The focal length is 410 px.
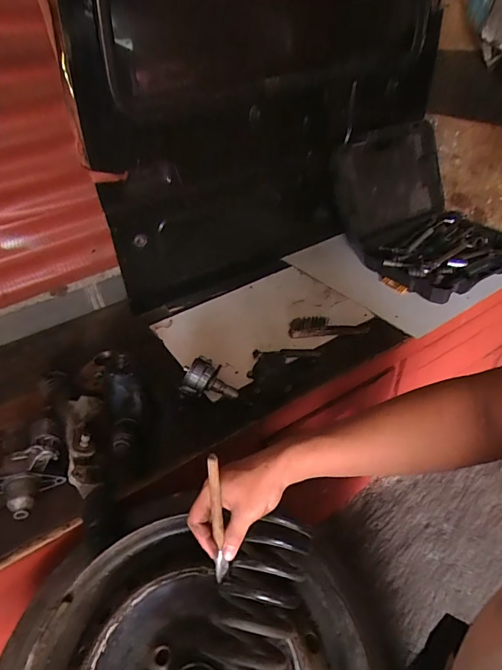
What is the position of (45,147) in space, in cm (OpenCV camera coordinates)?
(-44.2, -40.2, 87.4)

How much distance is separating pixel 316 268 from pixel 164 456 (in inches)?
31.41

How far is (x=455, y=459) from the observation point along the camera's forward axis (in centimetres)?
39.2

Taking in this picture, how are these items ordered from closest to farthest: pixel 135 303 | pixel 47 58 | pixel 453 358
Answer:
1. pixel 47 58
2. pixel 135 303
3. pixel 453 358

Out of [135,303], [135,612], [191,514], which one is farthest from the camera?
[135,303]

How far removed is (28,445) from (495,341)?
1417mm

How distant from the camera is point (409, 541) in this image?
4.236ft

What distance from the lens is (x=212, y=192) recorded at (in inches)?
40.96

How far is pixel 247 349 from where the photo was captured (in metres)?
1.033

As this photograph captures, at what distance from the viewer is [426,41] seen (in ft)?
4.676

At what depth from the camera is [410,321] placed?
3.564ft

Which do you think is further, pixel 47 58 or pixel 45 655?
pixel 47 58

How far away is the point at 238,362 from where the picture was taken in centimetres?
102.0

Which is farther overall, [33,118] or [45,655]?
[33,118]

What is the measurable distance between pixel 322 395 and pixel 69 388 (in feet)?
1.885

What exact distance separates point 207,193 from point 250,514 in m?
0.834

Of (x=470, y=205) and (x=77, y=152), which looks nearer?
(x=77, y=152)

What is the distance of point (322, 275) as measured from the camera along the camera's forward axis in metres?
1.300

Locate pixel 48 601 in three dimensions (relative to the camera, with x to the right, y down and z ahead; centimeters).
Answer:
(-32.2, 42.3, 64.6)

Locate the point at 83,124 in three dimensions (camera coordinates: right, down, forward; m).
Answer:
(-0.386, -0.486, 0.937)

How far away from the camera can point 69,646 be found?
1.592ft

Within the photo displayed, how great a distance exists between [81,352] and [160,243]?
0.424 m

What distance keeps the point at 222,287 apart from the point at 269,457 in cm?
82.8
